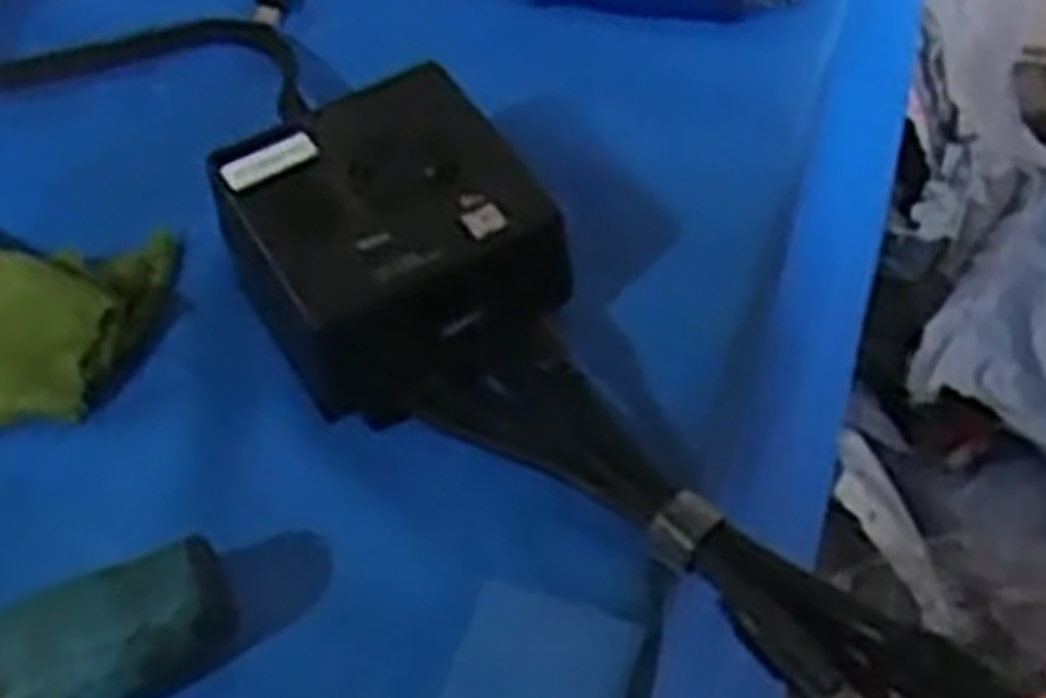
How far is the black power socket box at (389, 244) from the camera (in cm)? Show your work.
Endpoints: (221, 148), (401, 421)
Real size ≈ 9.1 cm
Apparent size = sqrt((401 - 221)^2 + (421 - 148)^2) = 327 px
Focal length ≈ 1620 px
Depth = focal length * real size / apparent size = 1620 * 9.1 / 327 = 45.1 cm
